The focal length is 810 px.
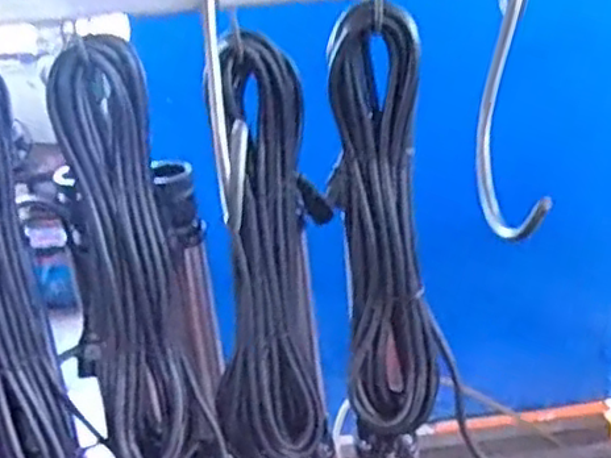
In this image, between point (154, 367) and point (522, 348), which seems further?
point (522, 348)

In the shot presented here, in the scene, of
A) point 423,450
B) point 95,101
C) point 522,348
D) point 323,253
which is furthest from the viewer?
point 522,348

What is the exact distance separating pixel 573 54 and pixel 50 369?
6.696 ft

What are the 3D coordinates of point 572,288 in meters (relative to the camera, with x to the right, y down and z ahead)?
(0.770, 0.173, 2.336)

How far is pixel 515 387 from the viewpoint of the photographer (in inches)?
93.86

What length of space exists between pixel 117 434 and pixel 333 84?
31.7 centimetres

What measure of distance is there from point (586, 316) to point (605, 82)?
69.2 centimetres

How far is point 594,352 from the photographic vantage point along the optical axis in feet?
7.675

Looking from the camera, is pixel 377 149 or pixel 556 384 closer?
pixel 377 149

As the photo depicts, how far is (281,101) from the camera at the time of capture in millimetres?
601

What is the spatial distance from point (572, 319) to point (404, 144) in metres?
1.839

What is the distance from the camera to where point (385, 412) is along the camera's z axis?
672mm

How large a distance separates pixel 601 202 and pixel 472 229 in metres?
0.516

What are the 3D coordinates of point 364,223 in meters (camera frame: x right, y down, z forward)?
(0.046, -0.005, 0.634)

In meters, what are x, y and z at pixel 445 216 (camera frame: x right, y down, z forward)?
(0.361, -0.032, 2.089)

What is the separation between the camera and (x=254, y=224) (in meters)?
0.620

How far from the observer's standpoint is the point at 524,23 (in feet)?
7.575

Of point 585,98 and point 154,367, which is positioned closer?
point 154,367

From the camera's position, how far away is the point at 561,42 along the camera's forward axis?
2.361m

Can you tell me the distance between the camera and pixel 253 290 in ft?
2.082

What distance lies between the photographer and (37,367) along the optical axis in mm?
658

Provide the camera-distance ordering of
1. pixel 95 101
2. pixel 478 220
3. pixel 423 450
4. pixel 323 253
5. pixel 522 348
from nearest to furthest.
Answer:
pixel 95 101
pixel 323 253
pixel 423 450
pixel 478 220
pixel 522 348

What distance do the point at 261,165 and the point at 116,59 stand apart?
0.418ft
